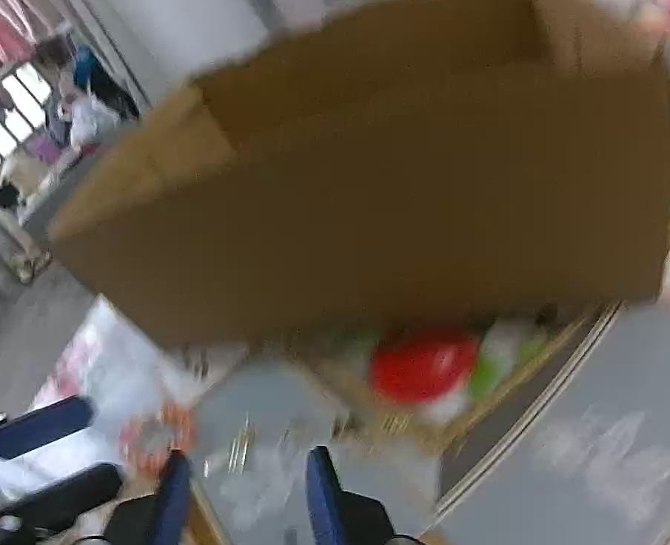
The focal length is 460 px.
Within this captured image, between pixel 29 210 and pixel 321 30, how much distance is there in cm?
137.0

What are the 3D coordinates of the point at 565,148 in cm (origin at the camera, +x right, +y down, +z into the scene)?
(6.7, -3.8, 11.7)

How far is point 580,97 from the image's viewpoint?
0.343 feet

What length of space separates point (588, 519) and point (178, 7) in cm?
193.0

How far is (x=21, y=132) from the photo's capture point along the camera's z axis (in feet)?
6.922

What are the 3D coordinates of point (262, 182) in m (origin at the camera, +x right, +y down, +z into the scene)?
(-0.022, -0.029, 0.143)

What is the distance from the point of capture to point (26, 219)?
4.004 ft

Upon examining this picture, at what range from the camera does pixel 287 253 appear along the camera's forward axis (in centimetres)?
16.7

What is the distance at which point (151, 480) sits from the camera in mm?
196

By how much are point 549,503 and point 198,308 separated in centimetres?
16.7

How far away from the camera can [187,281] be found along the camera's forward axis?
0.617ft

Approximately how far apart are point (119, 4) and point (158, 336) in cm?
177.9

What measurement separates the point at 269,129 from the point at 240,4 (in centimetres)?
189.3

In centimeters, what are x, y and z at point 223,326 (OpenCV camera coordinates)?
(-5.3, 2.5, 21.1)

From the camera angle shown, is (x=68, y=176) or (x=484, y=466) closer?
(x=484, y=466)

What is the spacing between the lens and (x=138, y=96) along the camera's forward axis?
167.9 cm

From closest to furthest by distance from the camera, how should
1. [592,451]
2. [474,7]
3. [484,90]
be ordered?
[484,90]
[592,451]
[474,7]

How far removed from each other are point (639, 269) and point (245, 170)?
0.470 ft

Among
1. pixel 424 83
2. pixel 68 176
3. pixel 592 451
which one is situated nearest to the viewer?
pixel 592 451

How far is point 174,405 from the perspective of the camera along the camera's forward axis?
0.229 meters

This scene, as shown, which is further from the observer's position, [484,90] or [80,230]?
[80,230]

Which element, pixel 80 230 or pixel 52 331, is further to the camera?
pixel 52 331

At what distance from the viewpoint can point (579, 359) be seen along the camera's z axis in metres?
0.158
